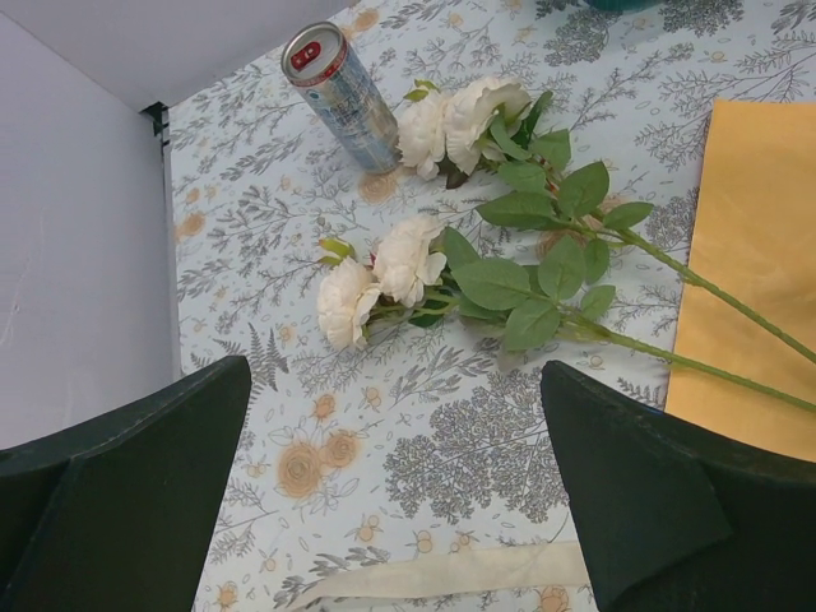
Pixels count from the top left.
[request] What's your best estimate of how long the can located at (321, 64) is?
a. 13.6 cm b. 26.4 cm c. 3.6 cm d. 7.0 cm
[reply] a.
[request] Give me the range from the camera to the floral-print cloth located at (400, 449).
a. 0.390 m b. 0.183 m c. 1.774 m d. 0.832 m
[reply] a.
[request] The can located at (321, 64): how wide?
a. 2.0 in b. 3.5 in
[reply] a.
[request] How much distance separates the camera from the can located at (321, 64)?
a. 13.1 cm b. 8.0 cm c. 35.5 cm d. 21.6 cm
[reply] c.
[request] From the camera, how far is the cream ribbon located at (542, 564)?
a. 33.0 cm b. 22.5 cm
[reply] a.
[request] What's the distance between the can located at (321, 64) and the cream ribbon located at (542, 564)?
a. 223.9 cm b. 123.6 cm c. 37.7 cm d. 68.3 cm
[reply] c.
